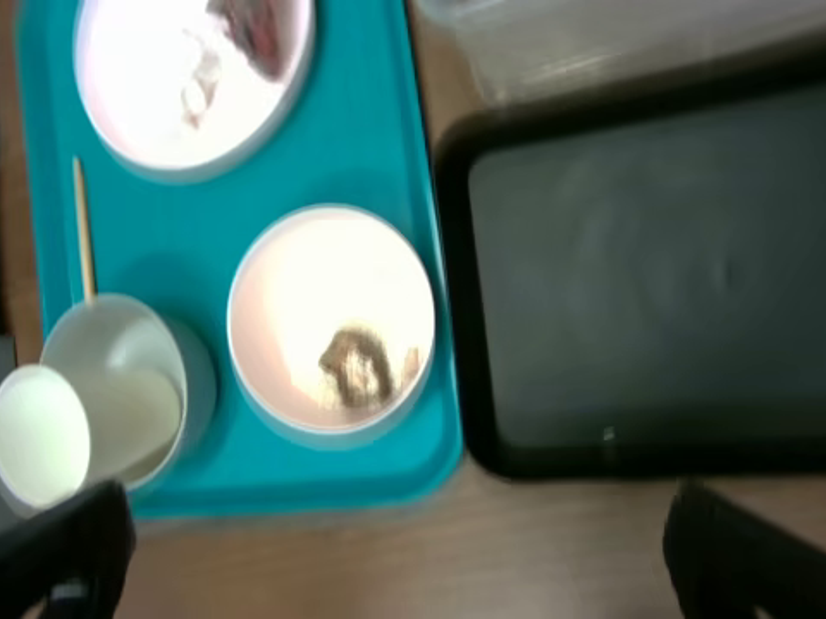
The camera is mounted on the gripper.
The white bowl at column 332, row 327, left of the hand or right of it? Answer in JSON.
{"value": "left"}
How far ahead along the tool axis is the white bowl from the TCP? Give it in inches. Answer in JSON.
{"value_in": 8.7}
